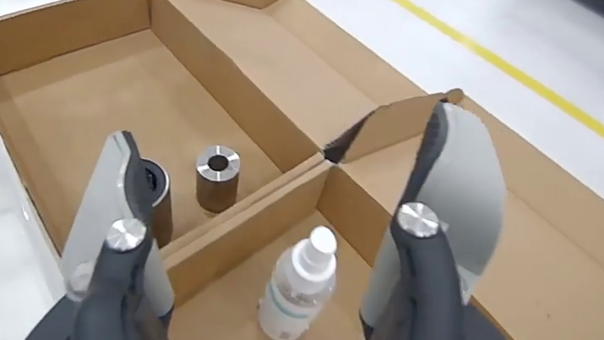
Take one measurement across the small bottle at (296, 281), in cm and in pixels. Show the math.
Real size ≈ 4.0 cm
Endpoints: (272, 269), (329, 298)
Size in the image = sqrt((329 - 272)^2 + (298 - 269)^2) = 64 px
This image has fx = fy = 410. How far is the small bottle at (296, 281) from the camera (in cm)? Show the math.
Depth = focal length * real size / size in the image = 410 * 4.0 / 64 = 25.6 cm
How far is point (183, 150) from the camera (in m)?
0.41
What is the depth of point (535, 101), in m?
1.63
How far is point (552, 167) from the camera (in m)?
0.44
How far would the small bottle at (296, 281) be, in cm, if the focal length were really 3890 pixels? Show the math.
Depth = focal length * real size / size in the image = 3890 * 4.0 / 64 = 243.1 cm
